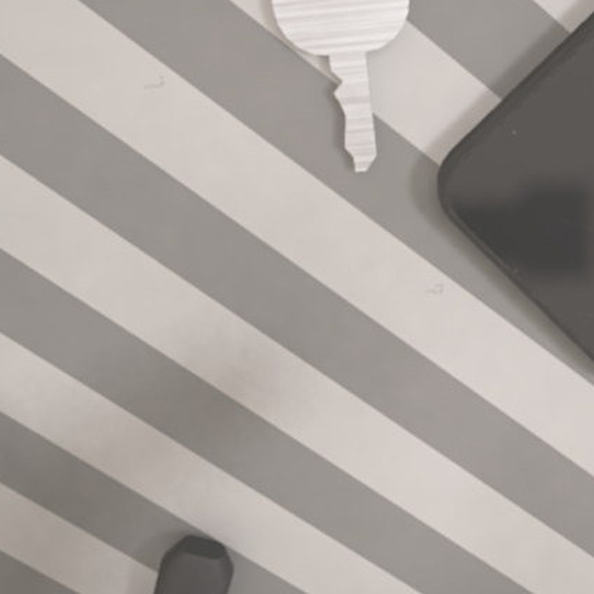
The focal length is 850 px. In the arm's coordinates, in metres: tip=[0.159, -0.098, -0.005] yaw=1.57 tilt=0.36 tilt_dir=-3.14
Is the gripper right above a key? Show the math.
Key: at (344, 34)
Going straight down, the gripper lands at: (370, 309)
Error right in the image: about -0.003 m
Error up in the image: about 0.059 m
Image right, in the arm's axes = (cos(yaw), sin(yaw)) = (cos(1.57), sin(1.57)) = (0.001, 1.000)
Image up, in the arm's axes = (-sin(yaw), cos(yaw)) = (-1.000, 0.001)
Move = error right * image right + error up * image up = -0.003 * (0.001, 1.000) + 0.059 * (-1.000, 0.001) = (-0.059, -0.003) m
Target = tip + move = (0.159, -0.098) + (-0.059, -0.003) = (0.100, -0.101) m
Distance to move = sqrt((-0.059)^2 + (-0.003)^2) = 0.059 m
Lined up (within 0.02 m)? 0.059 >= 0.02, so no
